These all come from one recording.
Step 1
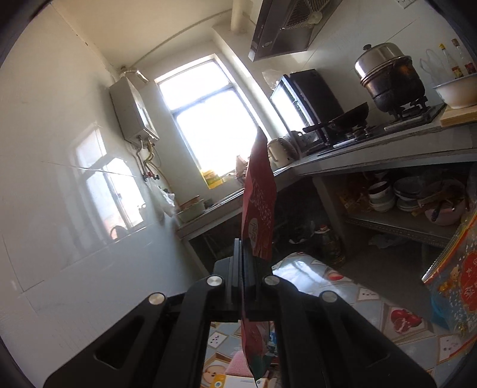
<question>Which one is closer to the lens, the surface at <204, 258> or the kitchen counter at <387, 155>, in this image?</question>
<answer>The kitchen counter at <387, 155>.</answer>
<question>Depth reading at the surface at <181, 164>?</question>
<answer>1.69 m.</answer>
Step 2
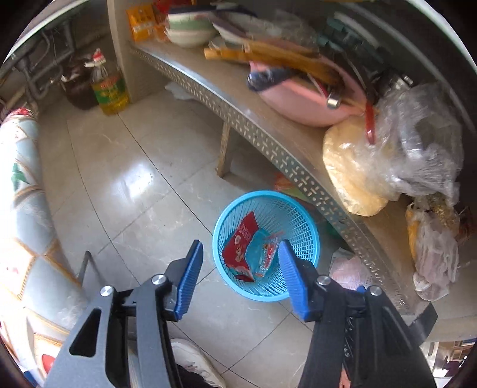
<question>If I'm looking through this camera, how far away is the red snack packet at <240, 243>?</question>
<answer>0.54 m.</answer>
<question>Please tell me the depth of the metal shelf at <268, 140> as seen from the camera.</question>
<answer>0.31 m.</answer>
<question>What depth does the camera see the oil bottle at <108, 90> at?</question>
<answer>0.56 m.</answer>
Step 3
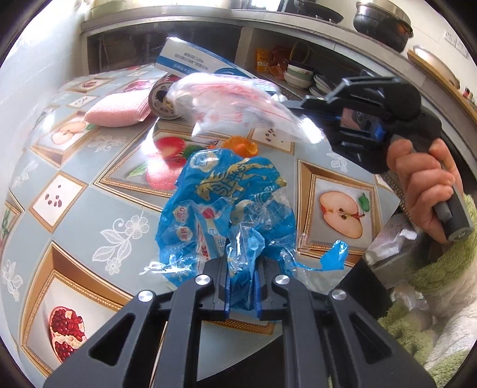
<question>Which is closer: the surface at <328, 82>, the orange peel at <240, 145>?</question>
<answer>The orange peel at <240, 145>.</answer>
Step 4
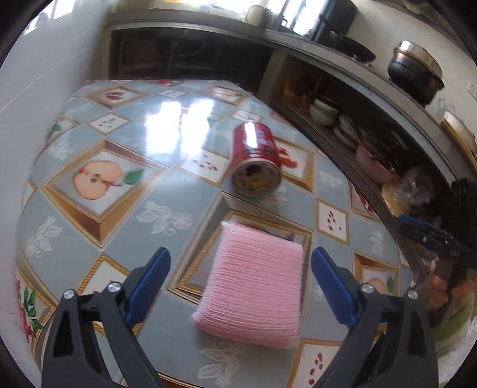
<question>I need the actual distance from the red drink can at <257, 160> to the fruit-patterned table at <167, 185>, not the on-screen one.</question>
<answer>0.11 m.</answer>
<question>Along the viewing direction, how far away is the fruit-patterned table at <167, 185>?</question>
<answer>0.21 m.</answer>
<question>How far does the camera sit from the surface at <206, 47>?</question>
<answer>0.93 m.</answer>
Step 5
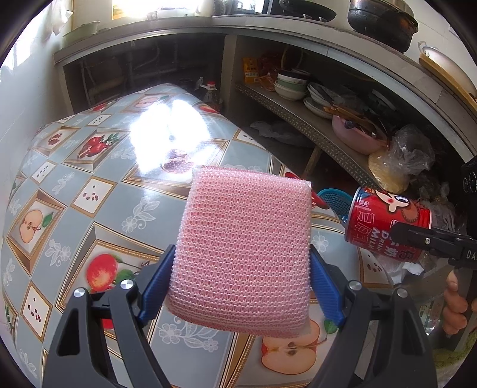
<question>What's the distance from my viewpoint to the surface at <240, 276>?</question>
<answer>0.09 m.</answer>
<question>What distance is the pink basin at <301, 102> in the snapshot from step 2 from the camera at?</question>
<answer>0.25 m.</answer>
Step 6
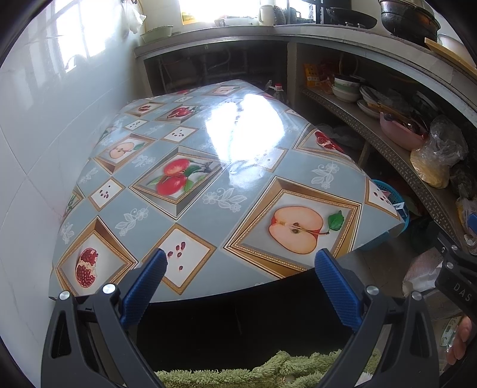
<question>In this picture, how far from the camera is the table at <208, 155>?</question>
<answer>0.31 m.</answer>
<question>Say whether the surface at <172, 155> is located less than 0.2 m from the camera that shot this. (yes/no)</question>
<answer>No.</answer>
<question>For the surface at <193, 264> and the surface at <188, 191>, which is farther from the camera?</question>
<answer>The surface at <188, 191>.</answer>
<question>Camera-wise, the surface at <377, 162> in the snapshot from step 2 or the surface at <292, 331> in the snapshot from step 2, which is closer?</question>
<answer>The surface at <377, 162> in the snapshot from step 2.</answer>
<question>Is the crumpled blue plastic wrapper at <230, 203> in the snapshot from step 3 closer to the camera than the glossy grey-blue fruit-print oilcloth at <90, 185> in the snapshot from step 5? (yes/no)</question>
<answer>Yes.</answer>
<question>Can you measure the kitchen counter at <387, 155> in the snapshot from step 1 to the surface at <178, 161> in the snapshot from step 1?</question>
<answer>1.65 m.</answer>
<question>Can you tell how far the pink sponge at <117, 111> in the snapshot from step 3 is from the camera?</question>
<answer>0.18 m.</answer>
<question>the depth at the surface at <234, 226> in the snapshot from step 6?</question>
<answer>0.21 m.</answer>
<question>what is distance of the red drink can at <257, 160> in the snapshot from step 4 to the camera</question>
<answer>0.19 m.</answer>
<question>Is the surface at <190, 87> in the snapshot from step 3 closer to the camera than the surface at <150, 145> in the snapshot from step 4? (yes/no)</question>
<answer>Yes.</answer>
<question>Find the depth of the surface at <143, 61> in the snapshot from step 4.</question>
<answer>0.93 m.</answer>
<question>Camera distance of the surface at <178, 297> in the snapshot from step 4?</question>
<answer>0.14 m.</answer>
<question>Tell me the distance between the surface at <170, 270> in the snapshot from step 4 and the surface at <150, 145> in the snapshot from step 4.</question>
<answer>0.19 m.</answer>
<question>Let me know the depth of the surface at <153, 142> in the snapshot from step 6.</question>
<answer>0.36 m.</answer>
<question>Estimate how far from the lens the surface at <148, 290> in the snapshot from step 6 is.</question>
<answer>0.08 m.</answer>
